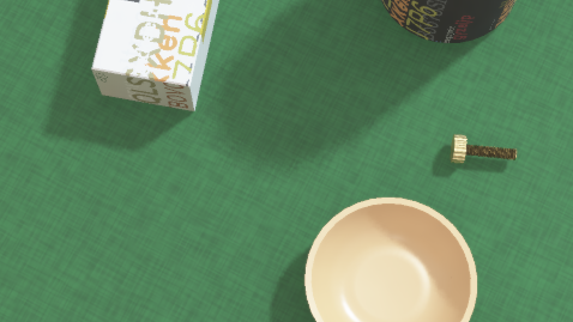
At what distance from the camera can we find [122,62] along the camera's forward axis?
0.554 m

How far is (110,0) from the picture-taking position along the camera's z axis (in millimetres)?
564

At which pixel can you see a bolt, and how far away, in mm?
[480, 151], 574 mm

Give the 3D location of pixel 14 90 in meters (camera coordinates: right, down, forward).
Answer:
(-0.141, -0.037, 0.590)

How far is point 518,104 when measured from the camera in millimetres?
591

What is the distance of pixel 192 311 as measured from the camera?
0.557 m

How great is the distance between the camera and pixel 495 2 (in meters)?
0.555

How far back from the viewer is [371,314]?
0.554 m

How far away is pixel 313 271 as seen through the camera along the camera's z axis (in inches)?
21.39

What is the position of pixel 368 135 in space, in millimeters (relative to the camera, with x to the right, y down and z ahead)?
(42, -13, 585)

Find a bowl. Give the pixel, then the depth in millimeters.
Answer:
(391, 281), 559 millimeters

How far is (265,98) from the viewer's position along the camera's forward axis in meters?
0.590
